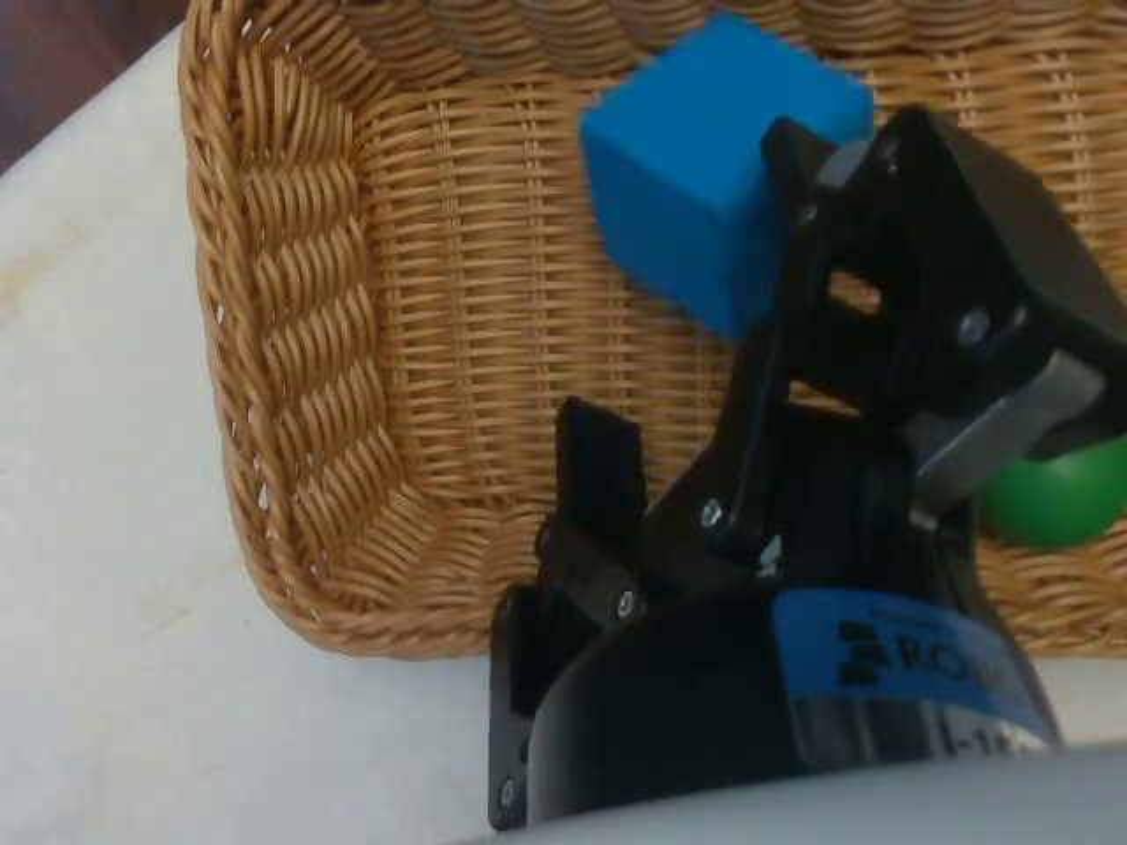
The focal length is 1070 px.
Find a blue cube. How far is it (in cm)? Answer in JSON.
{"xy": [671, 141], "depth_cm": 24.8}
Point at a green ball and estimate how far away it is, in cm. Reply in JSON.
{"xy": [1059, 502], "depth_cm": 27.8}
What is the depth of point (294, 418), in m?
0.306
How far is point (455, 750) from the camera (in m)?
0.376
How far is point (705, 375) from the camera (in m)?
0.325
